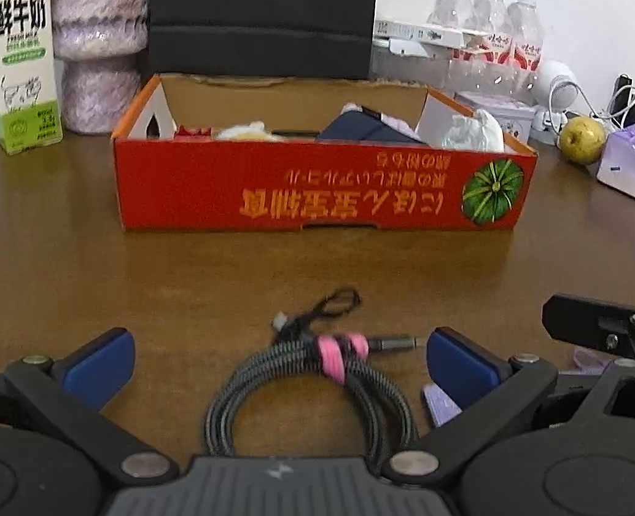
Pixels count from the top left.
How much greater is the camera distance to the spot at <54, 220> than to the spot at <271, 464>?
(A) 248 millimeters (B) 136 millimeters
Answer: A
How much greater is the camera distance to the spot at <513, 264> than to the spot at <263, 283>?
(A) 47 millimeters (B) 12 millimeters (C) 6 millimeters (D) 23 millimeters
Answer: A
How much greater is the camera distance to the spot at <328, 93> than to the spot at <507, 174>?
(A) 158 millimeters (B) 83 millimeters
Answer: A
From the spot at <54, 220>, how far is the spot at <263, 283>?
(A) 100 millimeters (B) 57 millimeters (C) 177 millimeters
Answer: C
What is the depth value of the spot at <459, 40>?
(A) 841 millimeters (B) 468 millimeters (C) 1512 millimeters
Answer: B
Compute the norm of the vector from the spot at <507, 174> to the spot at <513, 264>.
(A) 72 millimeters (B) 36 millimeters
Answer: A
